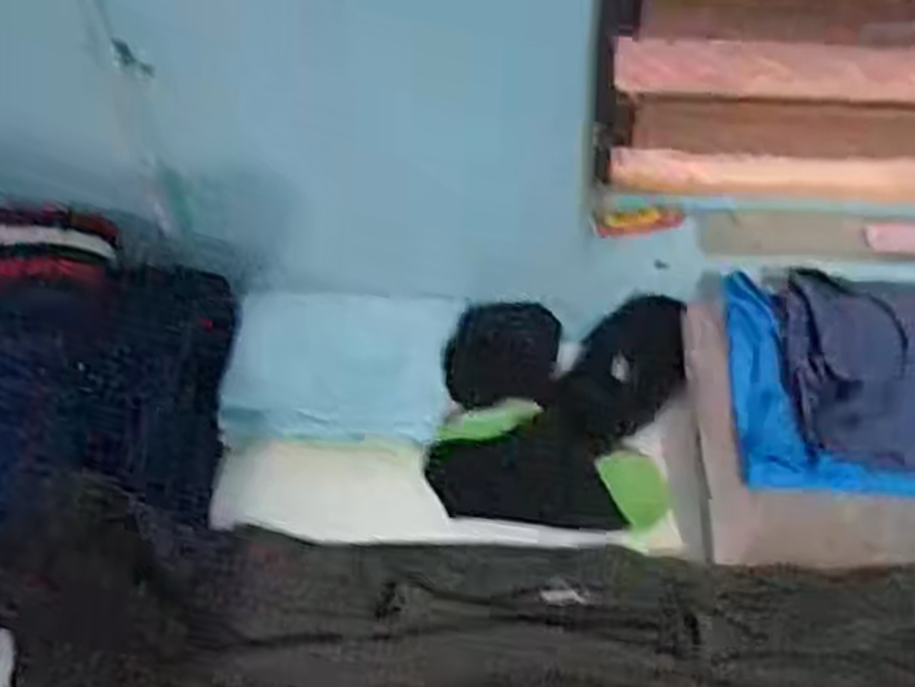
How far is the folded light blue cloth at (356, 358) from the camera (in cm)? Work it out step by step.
Endpoints: (219, 397), (448, 397)
Real size ≈ 16.4 cm
Size in the image = 448 − 219 = 229 px
Focal length ≈ 1100 px
Distance from the camera = focal length × real size / size in the image = 1100 × 16.4 / 229 = 78.8 cm
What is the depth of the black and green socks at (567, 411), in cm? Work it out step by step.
Endpoints: (445, 382), (685, 382)
Real size ≈ 17.3 cm
Size in the image = 685 − 445 = 240 px
Distance from the camera = focal length × real size / size in the image = 1100 × 17.3 / 240 = 79.3 cm
